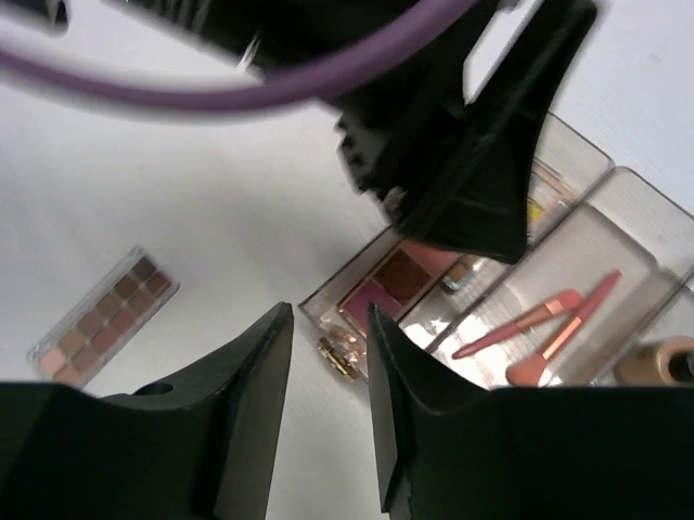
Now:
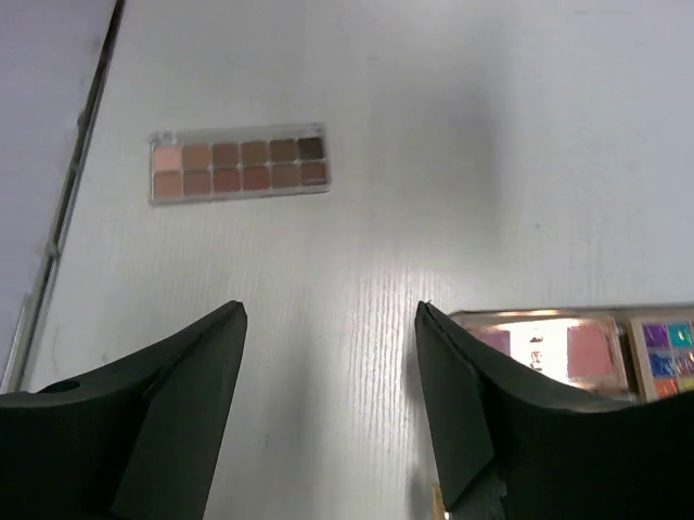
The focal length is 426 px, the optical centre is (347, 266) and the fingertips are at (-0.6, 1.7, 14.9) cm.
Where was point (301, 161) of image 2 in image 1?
[144, 283]
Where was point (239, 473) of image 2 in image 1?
out of view
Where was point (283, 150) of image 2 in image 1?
[126, 286]
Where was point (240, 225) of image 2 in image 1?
[140, 360]
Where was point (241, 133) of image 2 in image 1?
[90, 299]
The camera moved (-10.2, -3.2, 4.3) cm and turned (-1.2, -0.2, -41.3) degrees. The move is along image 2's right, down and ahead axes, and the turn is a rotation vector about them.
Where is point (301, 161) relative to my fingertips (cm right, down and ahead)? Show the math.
Match in image 1: (144, 283)
Lens distortion: small
With the camera's turn undone = (144, 283) rotated by (1.2, 0.2, 41.3) degrees = (188, 137)
Parallax in x = 188 - 301 = -113 px
Pixels from centre = 188 - 347 = -159 px
Depth = (focal length * move right - pixels from centre * move ahead) / parallax = (426 * (-10.2) - (-159) * 4.3) / (-113) = (-4345.2 - (-683.7)) / (-113) = -3661.5 / (-113) = 32.4 cm
Right of the camera = (x - centre x) * depth / focal length = (301 - 347) * 32.4 / 426 = -3.5 cm
Down from the camera = (y - centre y) * depth / focal length = (161 - 266) * 32.4 / 426 = -8.0 cm
From the fingertips = (right, down, depth) - fingertips = (-3.5, -8.0, 32.4) - (-0.6, 1.7, 14.9) = (-2.9, -9.7, 17.5) cm
Would the fingertips close on that exact spot? no
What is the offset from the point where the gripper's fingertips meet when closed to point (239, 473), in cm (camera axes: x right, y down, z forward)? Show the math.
Match in image 1: out of view, so can't triangulate
Estimated depth: about 27.0 cm
Right of the camera: about -6.9 cm
Down from the camera: about 13.3 cm
From the fingertips = (right, down, depth) - fingertips = (-6.9, 13.3, 27.0) - (-0.6, 1.7, 14.9) = (-6.3, 11.6, 12.1) cm
Would the fingertips close on that exact spot? no
